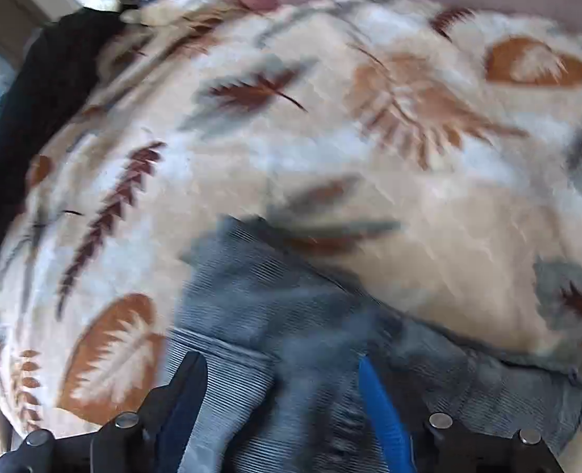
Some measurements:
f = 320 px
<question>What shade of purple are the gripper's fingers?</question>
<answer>They aren't purple; they're black and blue.</answer>
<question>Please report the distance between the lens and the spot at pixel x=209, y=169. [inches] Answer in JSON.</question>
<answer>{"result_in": 11.0}</answer>
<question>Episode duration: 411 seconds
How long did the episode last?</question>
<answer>411 seconds</answer>
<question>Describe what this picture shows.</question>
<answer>A gripper's dark fingers reach toward a crumpled grey-blue piece of clothing spread on a cream cloth printed with brown, rust and grey leaves.</answer>
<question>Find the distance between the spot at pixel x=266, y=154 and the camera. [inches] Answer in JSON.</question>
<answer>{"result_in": 10.5}</answer>
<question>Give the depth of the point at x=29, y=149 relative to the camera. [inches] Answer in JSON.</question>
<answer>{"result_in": 15.9}</answer>
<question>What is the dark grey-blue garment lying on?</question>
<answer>It is lying on a cream fabric with a leaf pattern.</answer>
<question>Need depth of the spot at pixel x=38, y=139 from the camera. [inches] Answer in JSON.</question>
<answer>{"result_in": 16.4}</answer>
